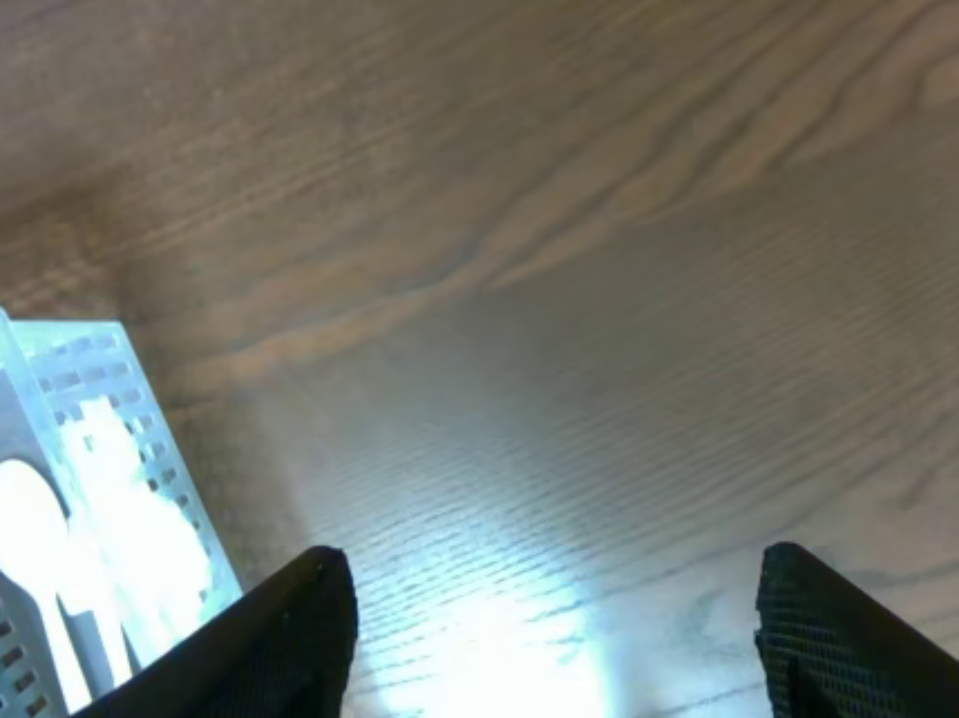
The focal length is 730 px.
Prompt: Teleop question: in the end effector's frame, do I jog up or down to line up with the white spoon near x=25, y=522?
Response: down

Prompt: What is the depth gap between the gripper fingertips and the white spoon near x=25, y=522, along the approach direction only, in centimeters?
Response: approximately 20.6 cm

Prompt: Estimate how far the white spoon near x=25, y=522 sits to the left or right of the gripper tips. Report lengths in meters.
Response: 0.253 m to the left

